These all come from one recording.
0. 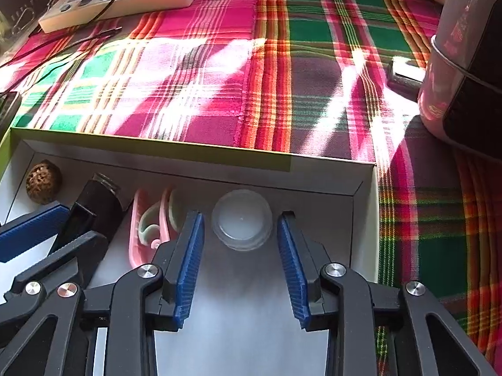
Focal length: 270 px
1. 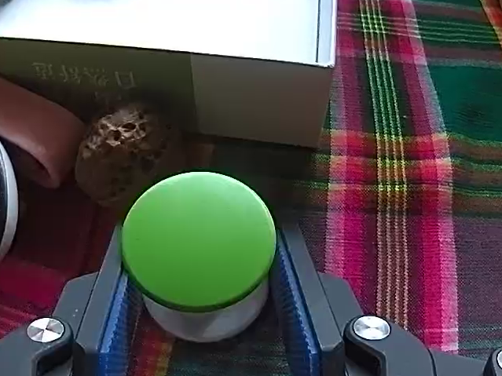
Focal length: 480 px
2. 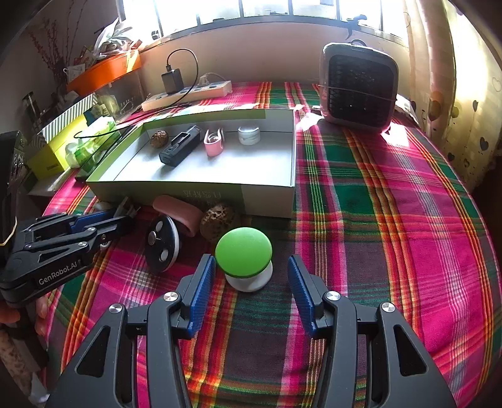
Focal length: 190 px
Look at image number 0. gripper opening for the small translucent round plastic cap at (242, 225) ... 0.03 m
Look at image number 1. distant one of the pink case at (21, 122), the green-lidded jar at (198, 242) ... the pink case
